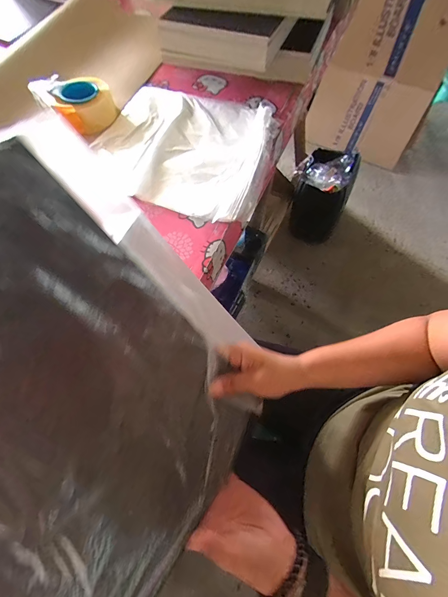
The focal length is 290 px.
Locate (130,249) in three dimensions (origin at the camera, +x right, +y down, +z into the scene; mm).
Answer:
(-92, -49, 291)

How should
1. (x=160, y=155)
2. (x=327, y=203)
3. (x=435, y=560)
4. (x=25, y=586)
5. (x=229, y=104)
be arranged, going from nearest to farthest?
(x=435, y=560) < (x=25, y=586) < (x=160, y=155) < (x=229, y=104) < (x=327, y=203)

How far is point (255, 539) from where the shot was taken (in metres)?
0.275

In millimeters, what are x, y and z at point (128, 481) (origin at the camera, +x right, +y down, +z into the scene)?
(-86, 165, 266)

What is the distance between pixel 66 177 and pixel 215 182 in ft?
0.946

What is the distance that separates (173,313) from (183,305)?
0.50 inches

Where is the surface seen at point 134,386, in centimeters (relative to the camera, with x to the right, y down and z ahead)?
(-8.2, 8.1, 27.0)

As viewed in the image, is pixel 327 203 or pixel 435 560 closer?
pixel 435 560

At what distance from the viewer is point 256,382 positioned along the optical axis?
32.5 cm

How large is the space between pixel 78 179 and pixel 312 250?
1200mm

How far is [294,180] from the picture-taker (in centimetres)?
128.7

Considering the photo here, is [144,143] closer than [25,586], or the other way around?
[25,586]

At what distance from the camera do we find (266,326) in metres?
1.329

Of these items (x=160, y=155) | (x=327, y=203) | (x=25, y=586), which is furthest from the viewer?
(x=327, y=203)

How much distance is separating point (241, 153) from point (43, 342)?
498 mm

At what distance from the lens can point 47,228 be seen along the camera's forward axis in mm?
250

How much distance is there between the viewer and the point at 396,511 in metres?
0.237

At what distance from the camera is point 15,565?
21.8cm

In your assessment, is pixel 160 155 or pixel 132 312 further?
pixel 160 155

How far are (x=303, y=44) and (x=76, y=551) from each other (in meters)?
1.034

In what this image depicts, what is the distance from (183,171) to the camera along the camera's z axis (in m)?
0.569

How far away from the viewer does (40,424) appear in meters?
0.234

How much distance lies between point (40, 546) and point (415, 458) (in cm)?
30.7
